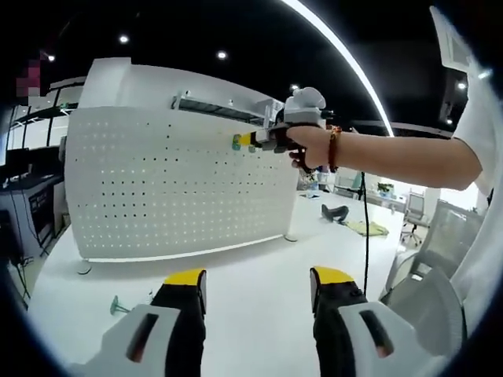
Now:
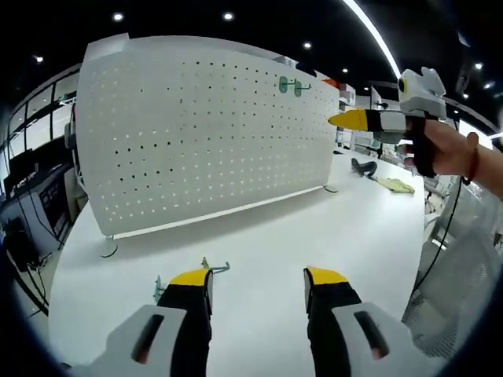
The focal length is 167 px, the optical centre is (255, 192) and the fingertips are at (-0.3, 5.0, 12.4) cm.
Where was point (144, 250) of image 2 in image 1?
[113, 275]
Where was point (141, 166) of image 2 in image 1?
[121, 198]
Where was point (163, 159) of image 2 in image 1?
[137, 195]
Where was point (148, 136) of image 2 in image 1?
[127, 174]
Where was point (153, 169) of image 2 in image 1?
[129, 203]
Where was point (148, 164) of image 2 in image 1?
[126, 197]
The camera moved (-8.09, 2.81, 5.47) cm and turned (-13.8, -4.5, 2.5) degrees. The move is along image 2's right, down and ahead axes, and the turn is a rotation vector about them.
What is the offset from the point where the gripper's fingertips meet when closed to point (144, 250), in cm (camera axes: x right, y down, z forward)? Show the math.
Match in image 1: (113, 275)
Lens distortion: too large to triangulate
Estimated depth ~ 25.2 cm
Right of the camera ~ -21.3 cm
Down from the camera ~ 11.0 cm
Offset = (right, down, depth) - fingertips = (-21.3, 11.0, 25.2) - (-0.3, 5.0, 12.4) = (-21.0, 6.0, 12.8) cm
Would the fingertips close on that exact spot? no
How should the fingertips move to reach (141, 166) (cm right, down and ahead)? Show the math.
Match in image 1: (121, 198)
Lens distortion: too large to triangulate
Estimated depth ~ 24.9 cm
Right of the camera ~ -20.7 cm
Down from the camera ~ -4.8 cm
Offset = (right, down, depth) - fingertips = (-20.7, -4.8, 24.9) - (-0.3, 5.0, 12.4) = (-20.4, -9.8, 12.5) cm
Would the fingertips close on that exact spot? no
